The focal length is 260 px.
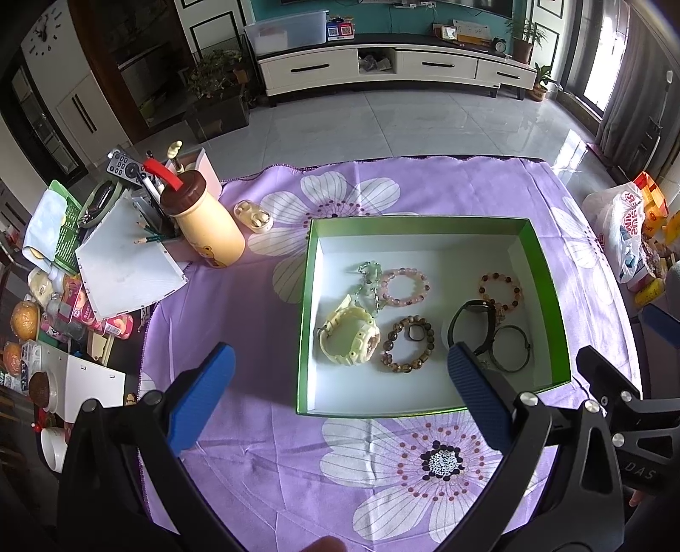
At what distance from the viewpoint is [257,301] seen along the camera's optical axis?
32.4 centimetres

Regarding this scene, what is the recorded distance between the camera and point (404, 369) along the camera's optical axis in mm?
262

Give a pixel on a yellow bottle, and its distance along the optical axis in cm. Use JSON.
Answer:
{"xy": [208, 232], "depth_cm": 29.7}

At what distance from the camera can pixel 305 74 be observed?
1.268 metres

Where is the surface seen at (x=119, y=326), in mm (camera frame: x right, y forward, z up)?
(-346, 292, -90)

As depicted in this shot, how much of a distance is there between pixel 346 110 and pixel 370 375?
4.943 ft

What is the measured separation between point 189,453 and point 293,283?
27.3 centimetres

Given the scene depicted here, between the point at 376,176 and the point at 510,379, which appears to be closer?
the point at 510,379

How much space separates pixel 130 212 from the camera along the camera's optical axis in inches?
11.88

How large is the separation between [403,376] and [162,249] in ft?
1.171

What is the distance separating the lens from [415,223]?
286mm

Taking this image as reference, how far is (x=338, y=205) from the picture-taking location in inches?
15.26

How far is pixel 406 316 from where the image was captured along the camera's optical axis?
294 millimetres

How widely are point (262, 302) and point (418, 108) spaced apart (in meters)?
1.528

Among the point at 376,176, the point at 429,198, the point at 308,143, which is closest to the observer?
the point at 429,198

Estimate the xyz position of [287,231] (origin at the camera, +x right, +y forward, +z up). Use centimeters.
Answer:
(-7.7, 37.4, 5.5)

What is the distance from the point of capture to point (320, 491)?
20.6cm

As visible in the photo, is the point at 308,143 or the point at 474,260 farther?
the point at 308,143
